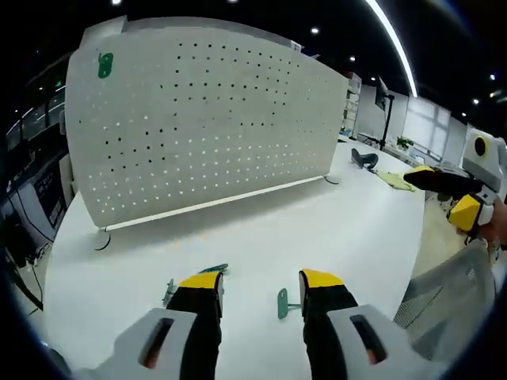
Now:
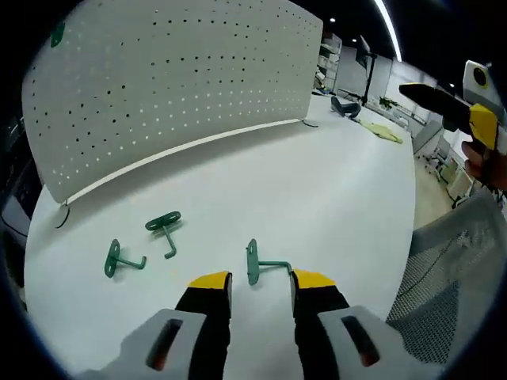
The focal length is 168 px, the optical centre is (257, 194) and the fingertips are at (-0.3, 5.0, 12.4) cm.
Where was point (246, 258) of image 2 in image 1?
[277, 301]
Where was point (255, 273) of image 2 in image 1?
[284, 311]
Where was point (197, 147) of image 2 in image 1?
[230, 205]
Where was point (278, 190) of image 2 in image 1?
[302, 249]
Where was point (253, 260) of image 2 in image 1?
[283, 303]
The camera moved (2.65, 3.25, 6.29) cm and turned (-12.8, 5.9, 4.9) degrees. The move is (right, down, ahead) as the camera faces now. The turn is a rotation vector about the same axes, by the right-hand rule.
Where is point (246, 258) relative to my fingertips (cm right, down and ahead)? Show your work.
Same point in image 1: (277, 301)
Lens distortion: too large to triangulate
Depth by eye ≈ 15.7 cm
Right of the camera ≈ -1.1 cm
Down from the camera ≈ 6.4 cm
Offset = (right, down, depth) - fingertips = (-1.1, 6.4, 15.7) - (-0.3, 5.0, 12.4) = (-0.8, 1.4, 3.3) cm
Between the fingers? no
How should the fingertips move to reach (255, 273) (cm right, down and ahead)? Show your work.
Same point in image 1: (284, 311)
Lens distortion: too large to triangulate
Depth by eye ≈ 13.4 cm
Right of the camera ≈ -0.2 cm
Down from the camera ≈ 6.9 cm
Offset = (right, down, depth) - fingertips = (-0.2, 6.9, 13.4) - (-0.3, 5.0, 12.4) = (0.1, 1.9, 1.0) cm
Between the fingers? no
